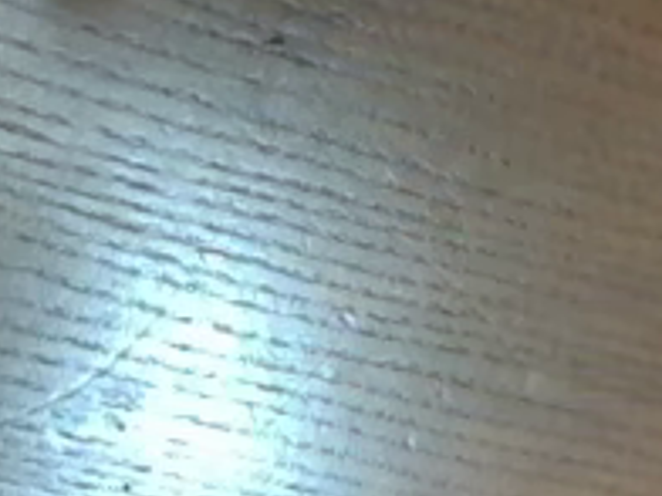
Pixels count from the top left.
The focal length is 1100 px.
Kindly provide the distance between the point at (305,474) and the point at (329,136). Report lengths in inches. I get 2.4 inches.
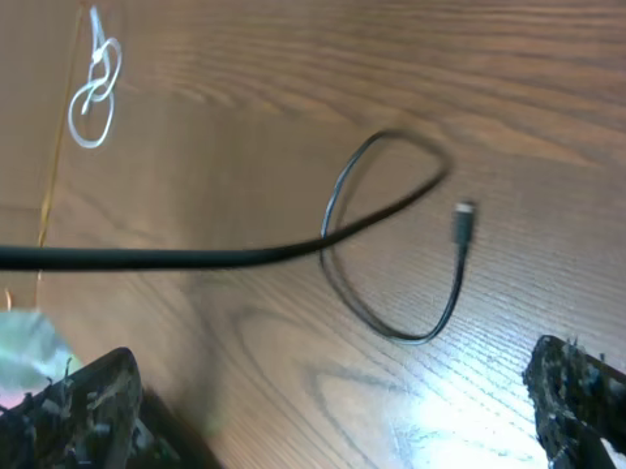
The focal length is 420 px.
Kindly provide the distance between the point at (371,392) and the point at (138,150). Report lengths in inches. I get 18.2 inches.
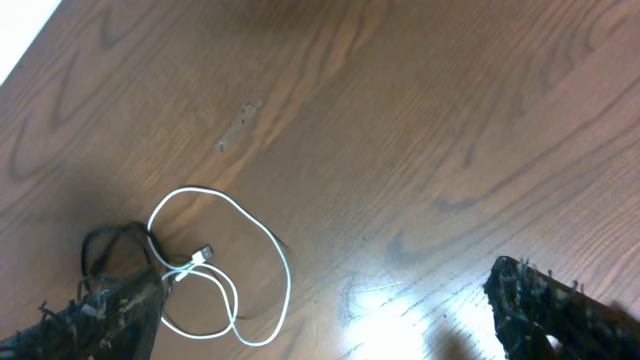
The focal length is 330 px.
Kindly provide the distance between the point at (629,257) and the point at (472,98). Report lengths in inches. I get 8.8 inches.
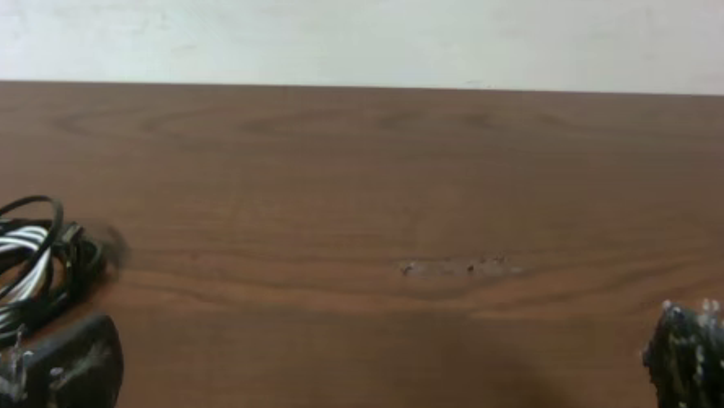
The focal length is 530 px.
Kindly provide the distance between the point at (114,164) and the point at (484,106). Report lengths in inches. I get 14.7 inches.
